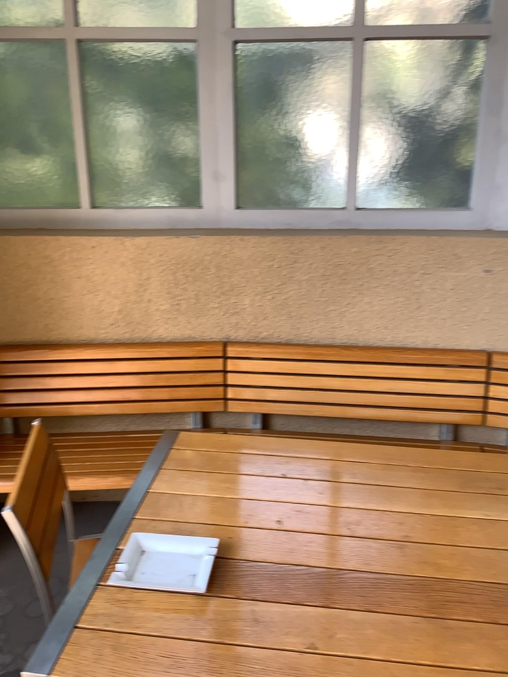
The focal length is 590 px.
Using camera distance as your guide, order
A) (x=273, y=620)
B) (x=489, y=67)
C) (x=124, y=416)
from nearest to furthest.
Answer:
1. (x=273, y=620)
2. (x=489, y=67)
3. (x=124, y=416)

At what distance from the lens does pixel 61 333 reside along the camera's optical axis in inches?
99.0

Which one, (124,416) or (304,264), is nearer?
(304,264)

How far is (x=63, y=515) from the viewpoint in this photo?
2.58 meters

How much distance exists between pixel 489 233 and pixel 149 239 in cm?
137

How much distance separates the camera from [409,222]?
7.97 feet

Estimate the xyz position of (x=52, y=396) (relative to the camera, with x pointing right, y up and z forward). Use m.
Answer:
(-0.86, -0.25, 2.53)

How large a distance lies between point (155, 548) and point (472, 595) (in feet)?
2.17

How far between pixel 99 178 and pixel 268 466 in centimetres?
149

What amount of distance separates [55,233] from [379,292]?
1.34m

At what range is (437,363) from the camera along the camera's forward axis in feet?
7.84

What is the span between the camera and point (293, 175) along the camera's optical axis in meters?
2.49

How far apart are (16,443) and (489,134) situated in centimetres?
229

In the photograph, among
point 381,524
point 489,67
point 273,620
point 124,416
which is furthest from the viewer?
point 124,416

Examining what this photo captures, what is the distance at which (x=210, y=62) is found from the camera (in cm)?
234

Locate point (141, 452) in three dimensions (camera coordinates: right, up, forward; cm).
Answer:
(-44, -45, 232)

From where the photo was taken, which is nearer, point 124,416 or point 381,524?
point 381,524

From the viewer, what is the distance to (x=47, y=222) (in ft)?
7.85

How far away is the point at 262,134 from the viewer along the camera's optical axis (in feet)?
8.06

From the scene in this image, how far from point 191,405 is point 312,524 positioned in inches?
49.0

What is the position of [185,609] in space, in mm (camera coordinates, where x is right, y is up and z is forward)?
(-132, -523, 1148)

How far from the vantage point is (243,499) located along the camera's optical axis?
150 centimetres
